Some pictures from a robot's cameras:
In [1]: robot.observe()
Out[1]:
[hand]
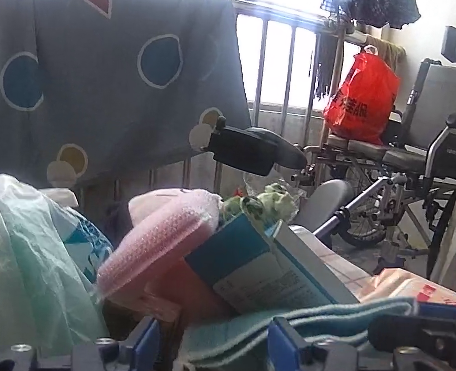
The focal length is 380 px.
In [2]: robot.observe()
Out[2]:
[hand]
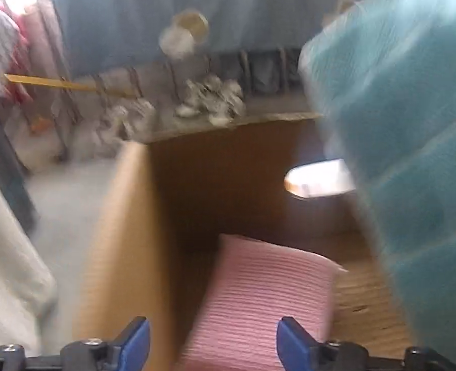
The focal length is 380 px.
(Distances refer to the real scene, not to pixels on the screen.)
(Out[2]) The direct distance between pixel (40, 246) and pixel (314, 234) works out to three feet.
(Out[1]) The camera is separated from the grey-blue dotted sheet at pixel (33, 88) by four feet.
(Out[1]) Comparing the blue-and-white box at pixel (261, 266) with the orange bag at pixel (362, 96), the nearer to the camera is the blue-and-white box.
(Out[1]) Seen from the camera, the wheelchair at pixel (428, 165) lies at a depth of three feet.
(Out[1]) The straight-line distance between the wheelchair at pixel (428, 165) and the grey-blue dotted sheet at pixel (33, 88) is four feet.
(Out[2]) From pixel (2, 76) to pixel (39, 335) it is two feet.
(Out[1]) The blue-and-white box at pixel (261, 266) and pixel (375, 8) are five feet apart.
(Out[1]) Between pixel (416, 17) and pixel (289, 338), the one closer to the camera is pixel (289, 338).
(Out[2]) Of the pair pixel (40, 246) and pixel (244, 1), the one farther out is pixel (244, 1).
